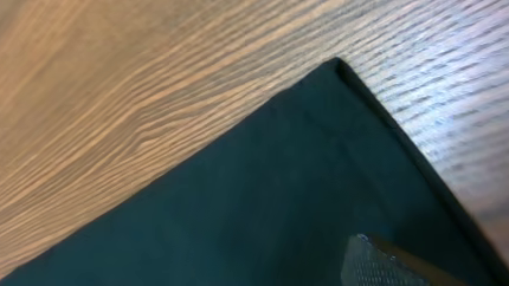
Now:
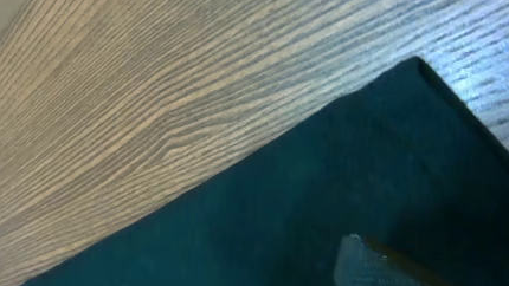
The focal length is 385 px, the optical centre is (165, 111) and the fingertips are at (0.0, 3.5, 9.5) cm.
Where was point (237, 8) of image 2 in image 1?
[197, 16]
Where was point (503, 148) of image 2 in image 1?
[402, 130]
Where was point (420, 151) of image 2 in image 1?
[341, 135]
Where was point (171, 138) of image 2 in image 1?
[143, 132]
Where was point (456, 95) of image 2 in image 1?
[368, 88]
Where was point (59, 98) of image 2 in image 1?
[43, 99]
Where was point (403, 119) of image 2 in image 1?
[326, 109]
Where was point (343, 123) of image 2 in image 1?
[282, 114]
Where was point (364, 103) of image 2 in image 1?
[297, 96]
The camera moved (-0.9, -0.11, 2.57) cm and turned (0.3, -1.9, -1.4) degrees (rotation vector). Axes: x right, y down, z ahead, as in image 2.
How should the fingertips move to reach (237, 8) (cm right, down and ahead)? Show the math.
Same point in image 1: (197, 16)
Lens distortion: small
With the camera's turn undone = (197, 16) rotated by (-0.3, 1.9, 1.4) degrees = (212, 19)
Disparity in x = 212 - 237 = -25 px
Pixels from centre = 212 - 165 = 47 px
Depth = (focal length * move right - pixels from centre * move ahead) / disparity = (385 * (-0.9) - 47 * 2.57) / (-25) = (-346.5 - 120.79) / (-25) = -467.29 / (-25) = 18.7 cm
Right of the camera = (x - centre x) * depth / focal length = (237 - 165) * 18.7 / 385 = 3.5 cm
Down from the camera = (y - centre y) * depth / focal length = (8 - 111) * 18.7 / 385 = -5.0 cm
Offset = (right, down, depth) - fingertips = (3.5, -5.0, 18.7) - (0.0, 3.5, 9.5) = (3.5, -8.5, 9.2) cm
If I closed now, would that point be between the fingertips? no
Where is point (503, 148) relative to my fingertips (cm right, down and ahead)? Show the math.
Same point in image 1: (402, 130)
Lens distortion: small
With the camera's turn undone = (402, 130) rotated by (-0.3, 1.9, 1.4) degrees = (419, 139)
Disparity in x = 419 - 503 = -84 px
Pixels from centre = 419 - 165 = 254 px
Depth = (focal length * move right - pixels from centre * move ahead) / disparity = (385 * (-0.9) - 254 * 2.57) / (-84) = (-346.5 - 652.78) / (-84) = -999.28 / (-84) = 11.9 cm
Right of the camera: about 10.6 cm
Down from the camera: about 1.1 cm
Offset = (right, down, depth) - fingertips = (10.6, 1.1, 11.9) - (0.0, 3.5, 9.5) = (10.6, -2.4, 2.4) cm
If I closed now, would that point be between the fingertips? no
